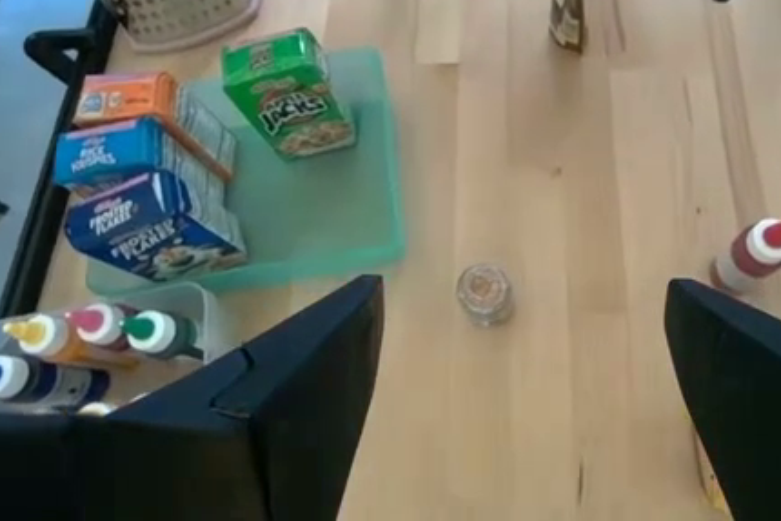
In an unaltered print of this photo, which half, right or left, should you tell a friend to check for the yellow-capped orange bottle at pixel [46, 333]? Answer in JSON.
Answer: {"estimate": "left"}
If an object at the centre and the yellow-capped orange bottle at pixel [46, 333] were listed from right to left, would the yellow-capped orange bottle at pixel [46, 333] be listed before or after the centre object? Answer in JSON.
Answer: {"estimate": "after"}
